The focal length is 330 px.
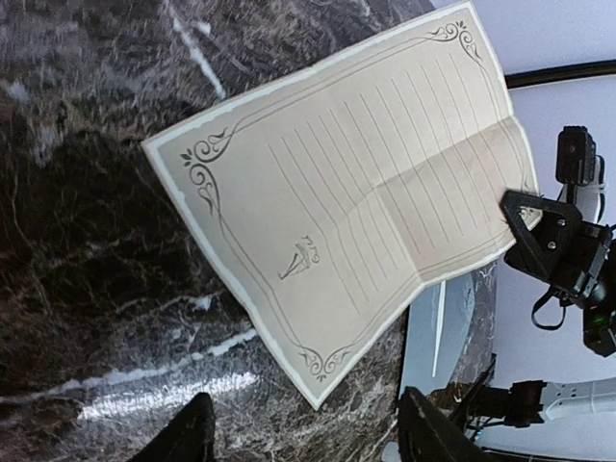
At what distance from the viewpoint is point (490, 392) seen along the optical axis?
0.525m

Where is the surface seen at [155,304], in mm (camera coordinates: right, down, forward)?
(-60, 30, 127)

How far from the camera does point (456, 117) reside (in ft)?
0.684

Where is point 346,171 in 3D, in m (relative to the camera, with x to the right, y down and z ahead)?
(0.030, -0.039, 0.210)

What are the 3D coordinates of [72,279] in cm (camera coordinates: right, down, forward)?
(-8.5, 1.8, 10.2)

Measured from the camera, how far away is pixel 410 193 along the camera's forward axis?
0.743 feet

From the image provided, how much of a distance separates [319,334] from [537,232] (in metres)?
0.200

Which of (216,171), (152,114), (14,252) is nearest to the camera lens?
(14,252)

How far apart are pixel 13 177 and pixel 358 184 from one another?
0.194m

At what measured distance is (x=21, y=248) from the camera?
0.088m

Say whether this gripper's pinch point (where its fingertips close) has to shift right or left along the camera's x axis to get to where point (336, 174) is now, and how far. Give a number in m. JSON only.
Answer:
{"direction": "right", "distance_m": 0.020}

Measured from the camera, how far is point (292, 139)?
7.17 inches

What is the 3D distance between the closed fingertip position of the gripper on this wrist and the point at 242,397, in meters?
0.079

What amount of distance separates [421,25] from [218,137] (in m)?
0.154

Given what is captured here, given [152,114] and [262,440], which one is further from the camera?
[262,440]

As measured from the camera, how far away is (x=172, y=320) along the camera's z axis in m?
0.132

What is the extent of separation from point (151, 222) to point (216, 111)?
0.063 m

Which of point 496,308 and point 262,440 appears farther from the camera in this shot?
point 496,308

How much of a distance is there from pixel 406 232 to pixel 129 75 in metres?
0.205

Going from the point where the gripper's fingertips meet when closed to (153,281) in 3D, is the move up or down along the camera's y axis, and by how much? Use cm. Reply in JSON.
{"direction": "up", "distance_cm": 3.4}

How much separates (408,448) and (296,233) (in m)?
0.128

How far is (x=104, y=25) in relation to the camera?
107 millimetres

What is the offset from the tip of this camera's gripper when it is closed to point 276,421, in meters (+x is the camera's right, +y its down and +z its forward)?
(-0.016, 0.057, 0.080)

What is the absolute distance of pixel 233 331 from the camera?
155 millimetres

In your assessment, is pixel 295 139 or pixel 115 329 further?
pixel 295 139

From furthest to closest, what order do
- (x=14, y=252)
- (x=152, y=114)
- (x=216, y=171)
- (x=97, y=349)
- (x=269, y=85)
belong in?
(x=269, y=85), (x=216, y=171), (x=152, y=114), (x=97, y=349), (x=14, y=252)

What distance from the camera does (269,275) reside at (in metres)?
0.172
